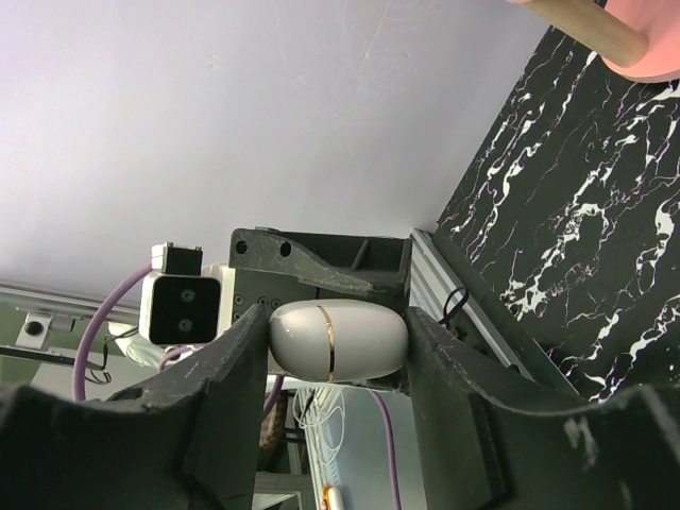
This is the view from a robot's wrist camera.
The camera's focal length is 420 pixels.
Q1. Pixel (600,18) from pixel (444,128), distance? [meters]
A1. about 0.305 m

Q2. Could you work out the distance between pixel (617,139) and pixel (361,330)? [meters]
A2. about 0.450 m

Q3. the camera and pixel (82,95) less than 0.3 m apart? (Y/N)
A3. N

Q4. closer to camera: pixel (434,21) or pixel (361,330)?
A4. pixel (361,330)

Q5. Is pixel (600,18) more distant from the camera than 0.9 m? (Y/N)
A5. N

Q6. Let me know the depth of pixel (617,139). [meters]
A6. about 0.438 m

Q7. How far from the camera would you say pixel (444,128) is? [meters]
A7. about 0.670 m

